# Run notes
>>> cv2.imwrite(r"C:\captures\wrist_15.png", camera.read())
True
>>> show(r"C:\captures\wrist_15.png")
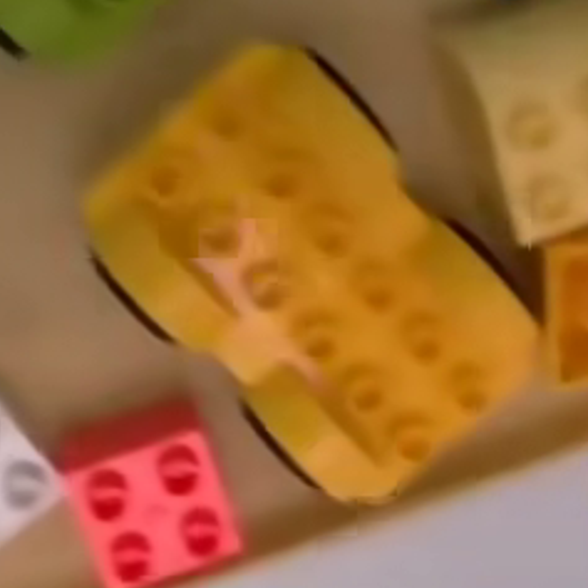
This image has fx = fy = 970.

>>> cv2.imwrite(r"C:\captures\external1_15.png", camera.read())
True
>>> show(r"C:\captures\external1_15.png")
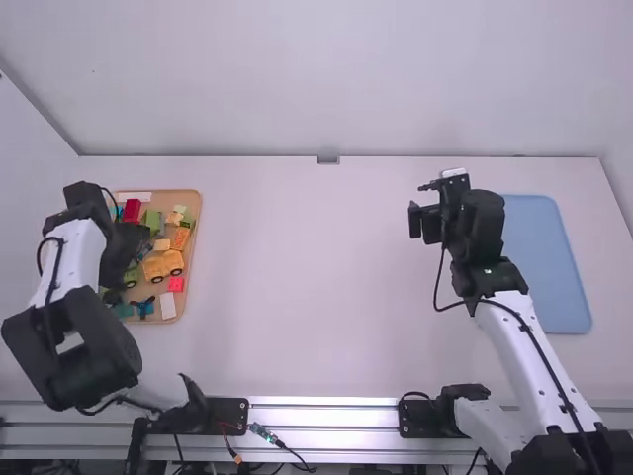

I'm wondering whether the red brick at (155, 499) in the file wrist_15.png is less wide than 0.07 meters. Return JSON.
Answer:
{"value": true}
